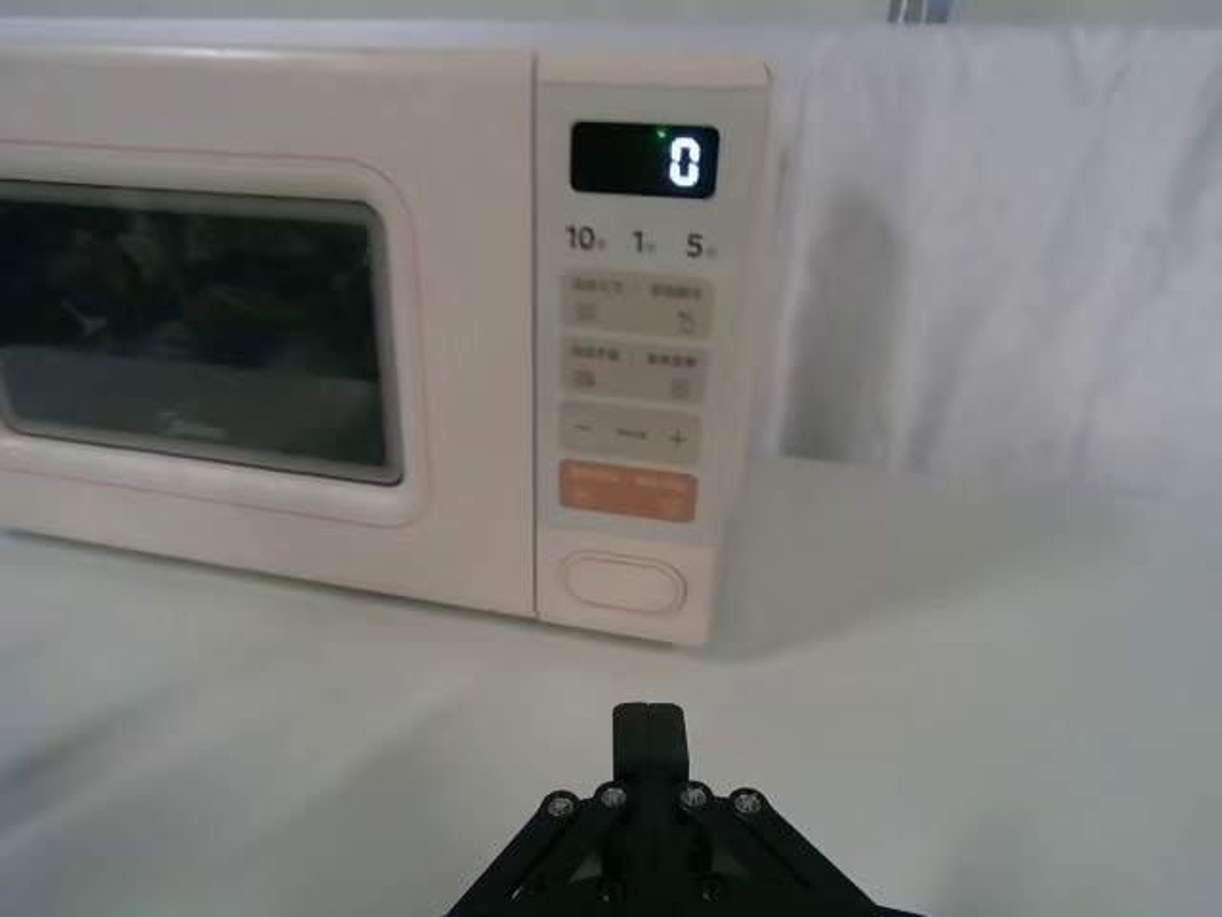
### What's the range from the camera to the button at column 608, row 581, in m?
roughly 0.339 m

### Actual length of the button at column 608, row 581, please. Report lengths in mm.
roughly 55 mm

